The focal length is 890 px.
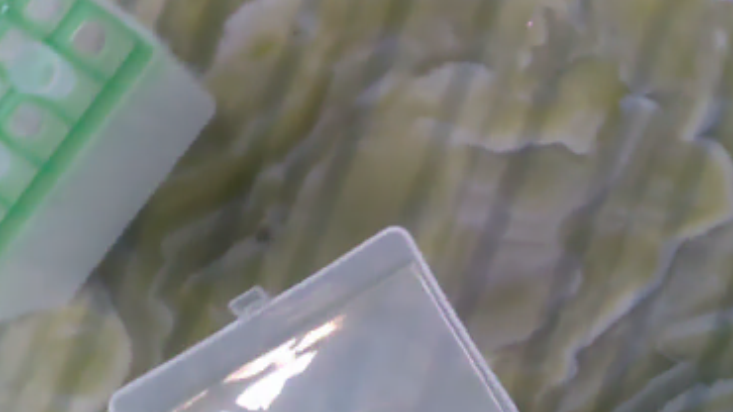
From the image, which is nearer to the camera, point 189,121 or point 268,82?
point 189,121

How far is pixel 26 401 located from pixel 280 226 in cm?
14.2

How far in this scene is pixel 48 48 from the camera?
296 mm

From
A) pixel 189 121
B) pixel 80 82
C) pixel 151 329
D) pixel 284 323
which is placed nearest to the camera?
pixel 80 82

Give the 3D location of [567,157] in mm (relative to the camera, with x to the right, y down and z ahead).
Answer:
(97, -23, 425)

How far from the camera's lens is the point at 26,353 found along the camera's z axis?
0.432 meters

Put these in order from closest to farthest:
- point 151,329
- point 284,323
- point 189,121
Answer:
point 284,323, point 189,121, point 151,329

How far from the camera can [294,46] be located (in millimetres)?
433

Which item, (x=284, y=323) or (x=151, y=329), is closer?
(x=284, y=323)

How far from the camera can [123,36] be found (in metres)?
0.299

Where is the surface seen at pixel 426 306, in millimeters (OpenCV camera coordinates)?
(29, 48, 423)

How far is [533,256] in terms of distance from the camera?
424mm

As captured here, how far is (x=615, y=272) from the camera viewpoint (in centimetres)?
42.2

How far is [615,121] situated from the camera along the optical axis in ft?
1.395

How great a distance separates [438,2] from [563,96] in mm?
75

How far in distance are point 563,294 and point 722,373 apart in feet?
0.282

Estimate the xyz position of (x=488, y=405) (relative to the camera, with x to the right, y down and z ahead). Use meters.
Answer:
(0.058, 0.094, 0.418)

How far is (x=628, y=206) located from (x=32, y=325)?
11.28 inches

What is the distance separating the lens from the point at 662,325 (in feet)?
1.377

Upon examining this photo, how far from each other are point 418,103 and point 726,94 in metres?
0.149

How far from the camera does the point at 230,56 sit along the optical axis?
43.4cm

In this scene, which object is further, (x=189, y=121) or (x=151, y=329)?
(x=151, y=329)

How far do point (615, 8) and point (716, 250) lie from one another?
0.127 m
